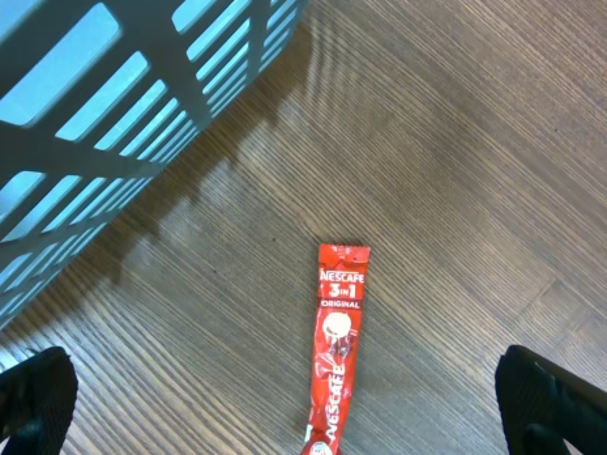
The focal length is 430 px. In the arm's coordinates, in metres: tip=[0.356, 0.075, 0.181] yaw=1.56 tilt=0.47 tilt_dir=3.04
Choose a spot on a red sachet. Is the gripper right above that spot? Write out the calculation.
Red sachet: pixel (343, 259)
Where the gripper would land: (273, 272)
Gap right in the image ≈ 0.047 m
Gap up in the image ≈ 0.010 m
Image right, in the arm's axes = (cos(yaw), sin(yaw)) = (cos(1.56), sin(1.56)) = (0.011, 1.000)
Image up, in the arm's axes = (-sin(yaw), cos(yaw)) = (-1.000, 0.011)
Move = gap right · image right + gap up · image up = 0.047 · (0.011, 1.000) + 0.010 · (-1.000, 0.011) = (-0.009, 0.047) m
Goal = tip + move = (0.356, 0.075) + (-0.009, 0.047) = (0.347, 0.122) m
Length of the move = √((-0.009)² + 0.047²) = 0.048 m
Lined up (within 0.02 m)? 0.048 ≥ 0.02, so no
